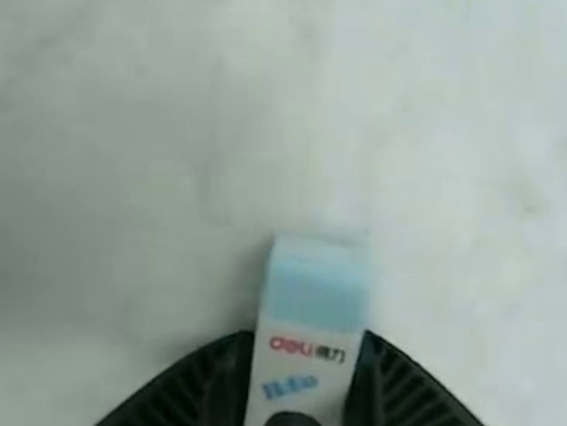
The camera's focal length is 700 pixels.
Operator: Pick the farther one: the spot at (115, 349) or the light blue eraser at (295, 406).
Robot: spot at (115, 349)
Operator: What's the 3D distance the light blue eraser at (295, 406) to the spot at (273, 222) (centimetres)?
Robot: 3.6
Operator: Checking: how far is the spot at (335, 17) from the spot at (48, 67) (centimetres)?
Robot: 5.2
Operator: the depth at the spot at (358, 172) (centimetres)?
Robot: 13.5
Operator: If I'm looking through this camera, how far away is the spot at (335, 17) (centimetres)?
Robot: 12.7
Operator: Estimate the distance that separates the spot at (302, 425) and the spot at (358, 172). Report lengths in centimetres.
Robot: 4.9
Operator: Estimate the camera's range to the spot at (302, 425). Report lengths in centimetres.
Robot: 12.7
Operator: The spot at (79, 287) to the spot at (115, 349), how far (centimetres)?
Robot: 1.6
